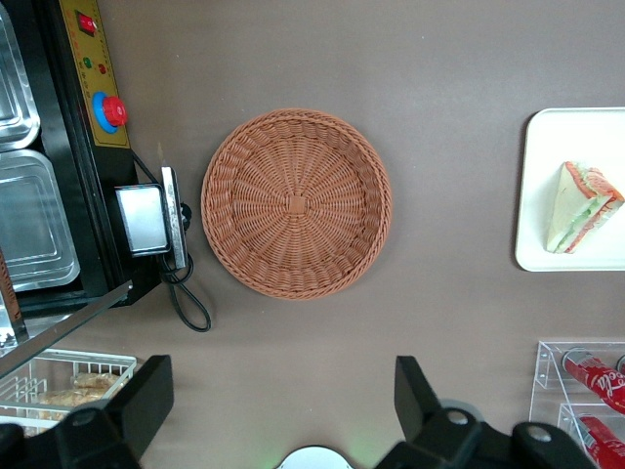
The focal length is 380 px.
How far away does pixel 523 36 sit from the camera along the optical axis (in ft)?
1.880

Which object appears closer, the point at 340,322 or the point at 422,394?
the point at 422,394

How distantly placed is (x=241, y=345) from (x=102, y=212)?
0.327m

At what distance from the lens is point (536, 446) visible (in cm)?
9.1

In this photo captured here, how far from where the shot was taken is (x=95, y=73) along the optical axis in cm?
53.1

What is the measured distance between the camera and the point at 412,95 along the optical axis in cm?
59.4

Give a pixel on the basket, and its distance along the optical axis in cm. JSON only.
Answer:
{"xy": [296, 202], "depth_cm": 61.6}

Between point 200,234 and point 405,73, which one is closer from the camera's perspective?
point 405,73

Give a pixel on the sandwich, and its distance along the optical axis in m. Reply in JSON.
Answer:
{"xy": [581, 207], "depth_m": 0.546}

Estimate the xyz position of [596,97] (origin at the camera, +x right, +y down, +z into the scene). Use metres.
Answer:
(0.439, -0.223, 0.588)

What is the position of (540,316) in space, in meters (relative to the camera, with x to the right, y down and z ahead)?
(0.397, 0.134, 0.663)

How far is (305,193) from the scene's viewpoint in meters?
0.613

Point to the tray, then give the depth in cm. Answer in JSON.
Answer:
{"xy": [546, 187], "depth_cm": 61.6}

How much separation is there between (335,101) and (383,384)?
50.5cm

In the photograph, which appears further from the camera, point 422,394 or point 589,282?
point 589,282

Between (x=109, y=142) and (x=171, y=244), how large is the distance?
0.173 m

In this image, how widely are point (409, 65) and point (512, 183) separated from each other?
0.827ft

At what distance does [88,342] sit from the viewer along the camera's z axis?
2.269 feet

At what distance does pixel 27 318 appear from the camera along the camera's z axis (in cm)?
54.6

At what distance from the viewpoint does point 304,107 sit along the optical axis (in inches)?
23.65
